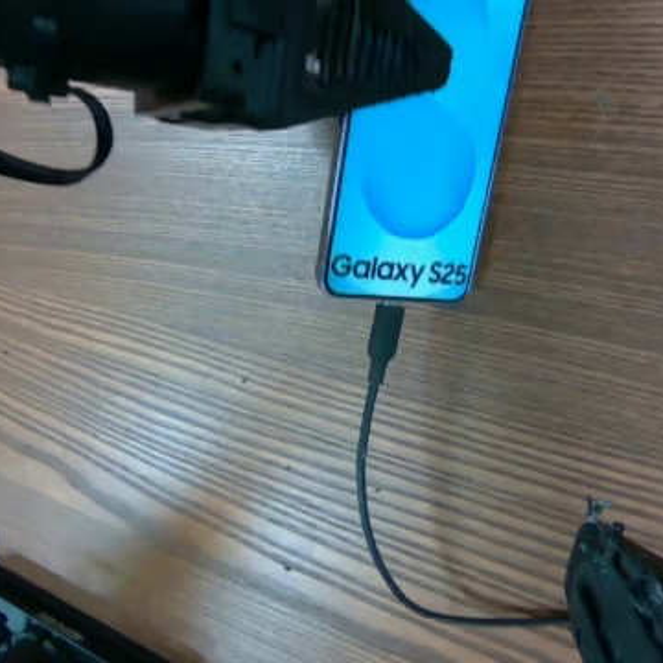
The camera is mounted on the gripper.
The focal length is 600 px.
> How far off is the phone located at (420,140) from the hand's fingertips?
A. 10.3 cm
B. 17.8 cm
B
